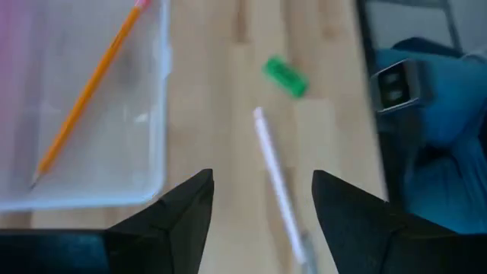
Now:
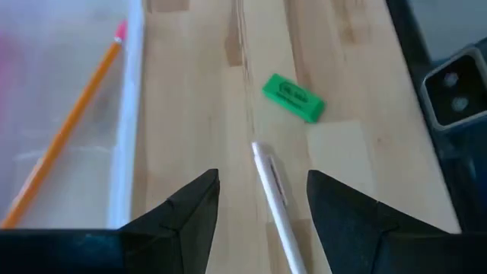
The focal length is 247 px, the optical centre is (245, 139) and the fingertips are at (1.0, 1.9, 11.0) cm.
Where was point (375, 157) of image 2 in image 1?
[338, 127]
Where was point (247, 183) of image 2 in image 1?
[250, 139]
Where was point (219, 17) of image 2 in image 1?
out of view
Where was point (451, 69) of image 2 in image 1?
[391, 71]
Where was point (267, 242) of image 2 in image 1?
[263, 182]
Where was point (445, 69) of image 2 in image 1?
[387, 70]
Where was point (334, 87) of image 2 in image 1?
[315, 71]
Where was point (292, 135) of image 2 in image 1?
[283, 106]
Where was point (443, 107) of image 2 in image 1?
[384, 96]
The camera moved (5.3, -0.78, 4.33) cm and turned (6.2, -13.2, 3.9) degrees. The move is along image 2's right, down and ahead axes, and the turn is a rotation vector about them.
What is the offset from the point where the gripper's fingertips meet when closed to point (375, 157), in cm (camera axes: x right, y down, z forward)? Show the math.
Same point in image 1: (338, 127)
Lens distortion: small
With the camera's turn undone = (338, 127) rotated by (-6.2, 13.2, -3.9) degrees = (410, 145)
Disparity in x = 410 − 375 = 35 px
Pixels from centre = 410 − 245 = 165 px
Depth = (focal length × move right − pixels from centre × move ahead) / disparity = (247 × 5.3 − 165 × 4.33) / 35 = (1309.1 − 714.45) / 35 = 594.65 / 35 = 17.0 cm
Right of the camera = (x − centre x) × depth / focal length = (375 − 245) × 17.0 / 247 = 8.9 cm
Down from the camera = (y − centre y) × depth / focal length = (157 − 139) × 17.0 / 247 = 1.2 cm
Offset = (right, down, depth) − fingertips = (8.9, 1.2, 17.0) − (1.0, 1.9, 11.0) = (7.9, -0.7, 6.0) cm
Between the fingers? no
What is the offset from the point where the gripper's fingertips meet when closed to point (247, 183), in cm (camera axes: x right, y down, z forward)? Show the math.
Same point in image 1: (250, 139)
Lens distortion: small
With the camera's turn undone = (250, 139) rotated by (-6.2, 13.2, -3.9) degrees = (309, 164)
Disparity in x = 309 − 247 = 62 px
Pixels from centre = 309 − 245 = 64 px
Depth = (focal length × move right − pixels from centre × move ahead) / disparity = (247 × 5.3 − 64 × 4.33) / 62 = (1309.1 − 277.12) / 62 = 1031.98 / 62 = 16.6 cm
Right of the camera = (x − centre x) × depth / focal length = (247 − 245) × 16.6 / 247 = 0.1 cm
Down from the camera = (y − centre y) × depth / focal length = (183 − 139) × 16.6 / 247 = 3.0 cm
Offset = (right, down, depth) − fingertips = (0.1, 3.0, 16.6) − (1.0, 1.9, 11.0) = (-0.9, 1.1, 5.6) cm
Between the fingers? no
